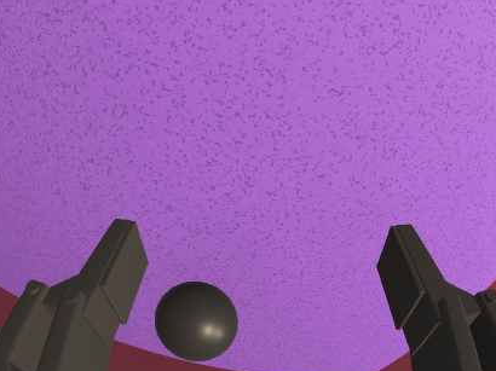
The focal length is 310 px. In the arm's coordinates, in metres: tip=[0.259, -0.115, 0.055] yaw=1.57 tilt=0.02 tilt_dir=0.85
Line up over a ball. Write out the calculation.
Ball: at (196, 321)
Going straight down, the gripper lands at: (262, 169)
Gap right in the image: about -0.038 m
Gap up in the image: about -0.081 m
Image right, in the arm's axes = (cos(yaw), sin(yaw)) = (cos(1.57), sin(1.57)) = (0.001, 1.000)
Image up, in the arm's axes = (-sin(yaw), cos(yaw)) = (-1.000, 0.001)
Move = gap right * image right + gap up * image up = -0.038 * (0.001, 1.000) + (-0.081) * (-1.000, 0.001) = (0.081, -0.038) m
Goal = tip + move = (0.259, -0.115) + (0.081, -0.038) = (0.340, -0.153) m
Distance to move = sqrt(0.081^2 + (-0.038)^2) = 0.089 m
Lined up before moving (within 0.02 m)? 0.089 >= 0.02, so no
